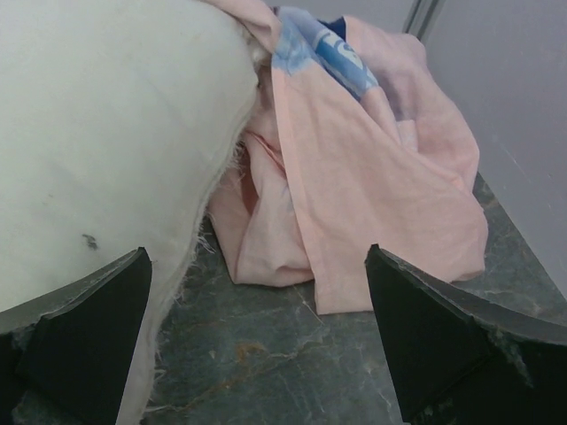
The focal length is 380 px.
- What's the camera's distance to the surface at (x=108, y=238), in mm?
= 150
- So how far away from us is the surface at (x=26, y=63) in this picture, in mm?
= 153
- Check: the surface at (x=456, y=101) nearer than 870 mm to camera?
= Yes.
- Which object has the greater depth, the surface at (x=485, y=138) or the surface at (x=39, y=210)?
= surface at (x=485, y=138)
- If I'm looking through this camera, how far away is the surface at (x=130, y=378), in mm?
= 152
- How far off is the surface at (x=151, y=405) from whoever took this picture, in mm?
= 213
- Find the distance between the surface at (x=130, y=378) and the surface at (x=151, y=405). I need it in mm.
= 76
